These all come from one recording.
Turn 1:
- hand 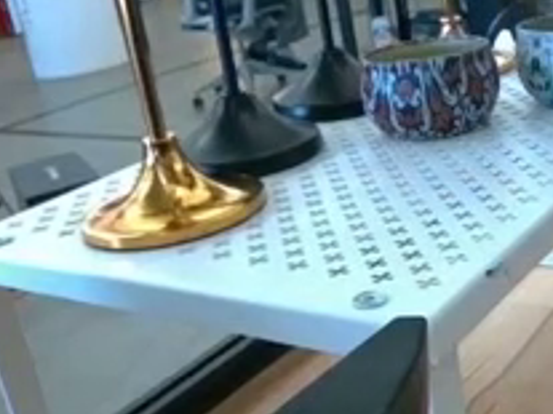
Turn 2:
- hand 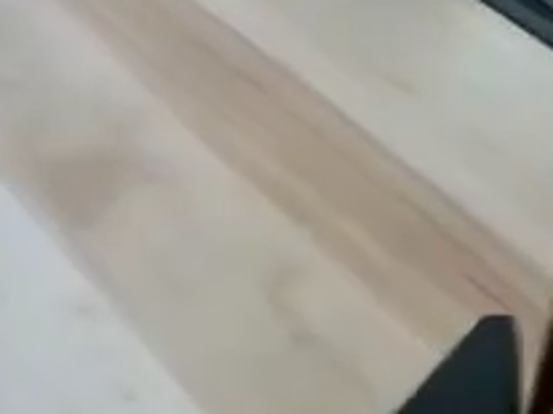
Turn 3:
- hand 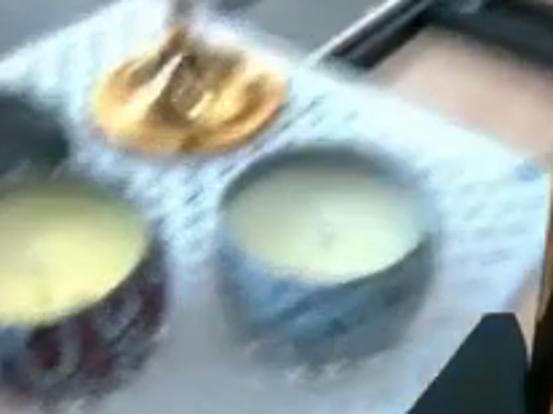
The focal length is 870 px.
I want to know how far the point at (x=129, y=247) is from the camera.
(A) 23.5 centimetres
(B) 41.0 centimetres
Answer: A
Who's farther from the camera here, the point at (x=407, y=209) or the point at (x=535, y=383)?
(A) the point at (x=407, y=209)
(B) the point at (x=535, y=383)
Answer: A
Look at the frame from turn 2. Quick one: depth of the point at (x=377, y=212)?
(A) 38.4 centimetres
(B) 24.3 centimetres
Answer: B
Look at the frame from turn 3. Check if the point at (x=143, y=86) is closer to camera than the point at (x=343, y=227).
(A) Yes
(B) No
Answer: B
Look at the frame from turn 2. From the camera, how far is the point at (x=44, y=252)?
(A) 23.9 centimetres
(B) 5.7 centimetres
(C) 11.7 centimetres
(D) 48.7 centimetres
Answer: A
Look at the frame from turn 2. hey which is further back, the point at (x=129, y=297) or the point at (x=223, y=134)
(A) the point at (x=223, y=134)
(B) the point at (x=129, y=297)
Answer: A
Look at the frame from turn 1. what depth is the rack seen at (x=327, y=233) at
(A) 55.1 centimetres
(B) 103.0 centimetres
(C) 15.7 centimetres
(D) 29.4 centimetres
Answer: D
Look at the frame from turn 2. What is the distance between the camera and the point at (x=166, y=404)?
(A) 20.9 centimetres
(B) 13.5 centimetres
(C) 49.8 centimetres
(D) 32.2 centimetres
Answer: A
